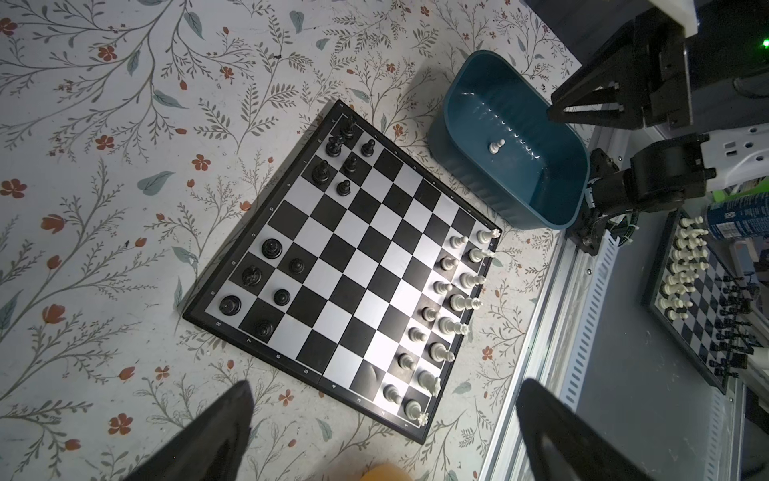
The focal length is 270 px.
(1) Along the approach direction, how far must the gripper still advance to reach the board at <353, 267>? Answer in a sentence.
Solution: In the gripper's forward direction, the gap from the tips to the board at <353, 267> measures 8.1 inches.
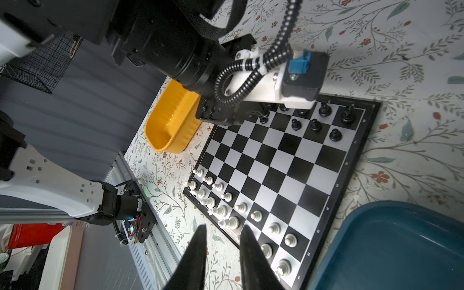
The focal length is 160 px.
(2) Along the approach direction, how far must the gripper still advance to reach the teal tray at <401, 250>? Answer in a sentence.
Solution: In the gripper's forward direction, the gap from the tips to the teal tray at <401, 250> measures 1.9 inches.
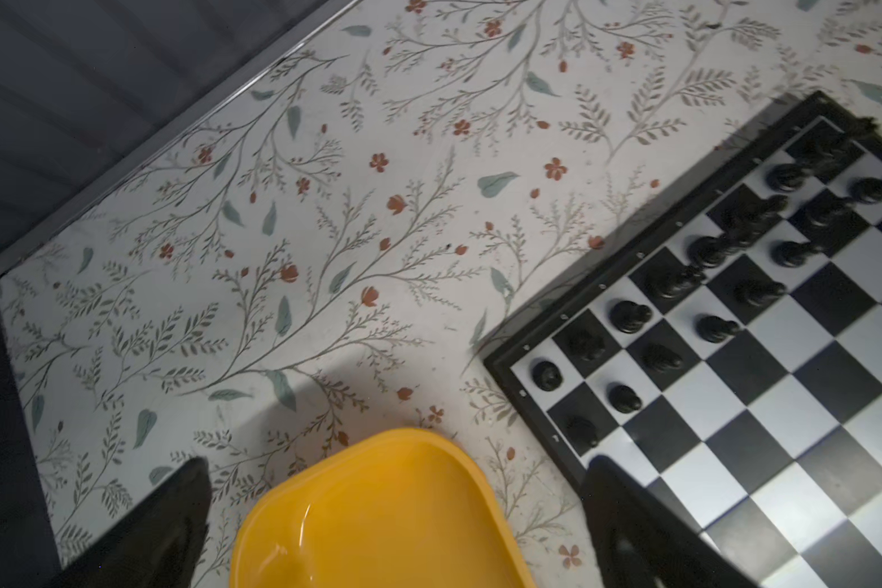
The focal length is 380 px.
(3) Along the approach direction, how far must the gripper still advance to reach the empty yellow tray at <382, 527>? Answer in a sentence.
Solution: In the gripper's forward direction, the gap from the tips to the empty yellow tray at <382, 527> measures 3.9 inches.
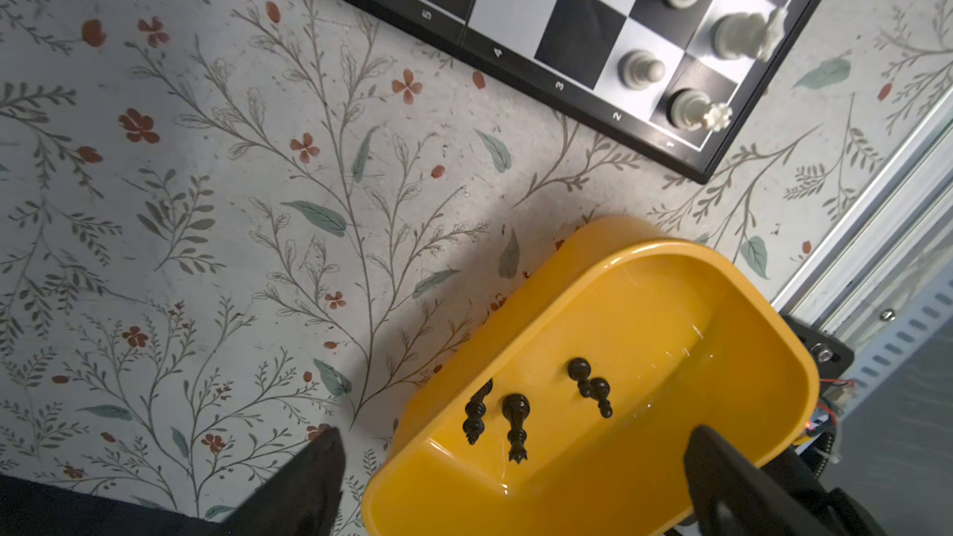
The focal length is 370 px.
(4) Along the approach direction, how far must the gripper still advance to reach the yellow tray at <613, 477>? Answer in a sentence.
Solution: In the gripper's forward direction, the gap from the tips to the yellow tray at <613, 477> measures 3.9 inches.
